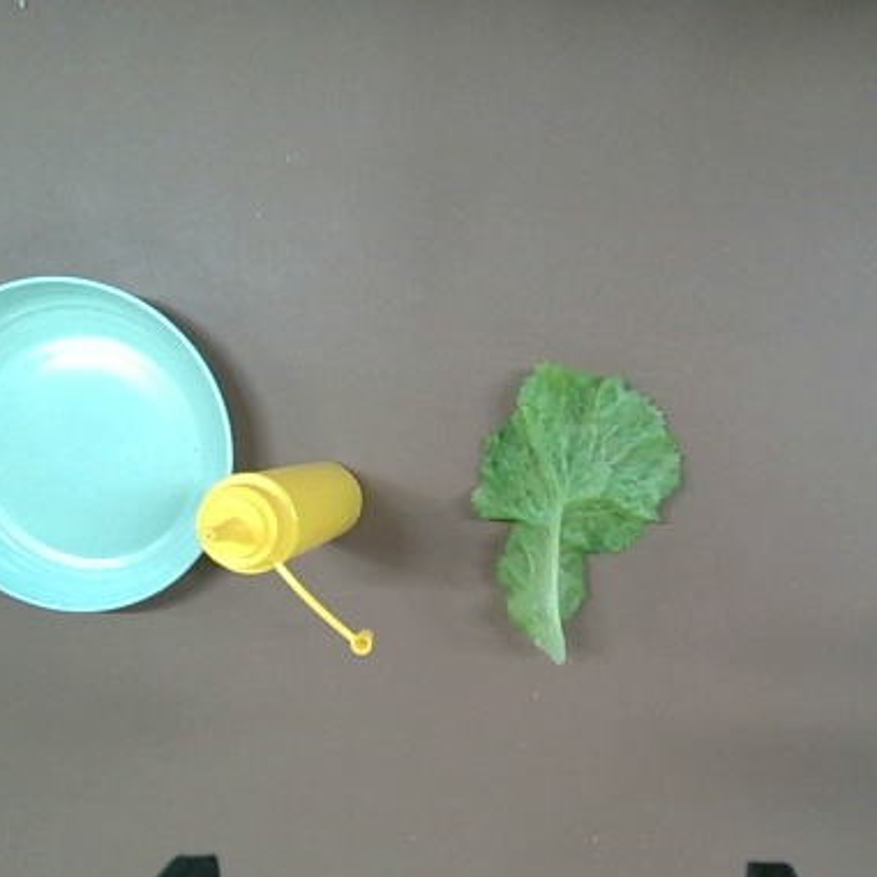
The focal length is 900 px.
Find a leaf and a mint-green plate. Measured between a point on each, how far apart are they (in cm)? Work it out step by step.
Leaf: at (582, 467), depth ~ 52.7 cm
Mint-green plate: at (65, 416), depth ~ 54.2 cm
Difference in the image plane ~ 31.7 cm
Depth difference = 54.2 - 52.7 = 1.5 cm
Distance = sqrt(difference in the image plane**2 + depth difference**2) = sqrt(31.7**2 + 1.5**2) = 31.7 cm
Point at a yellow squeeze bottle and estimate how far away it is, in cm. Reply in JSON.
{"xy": [259, 520], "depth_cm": 40.3}
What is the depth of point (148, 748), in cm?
58.3
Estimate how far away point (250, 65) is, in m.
0.514
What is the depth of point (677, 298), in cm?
52.9
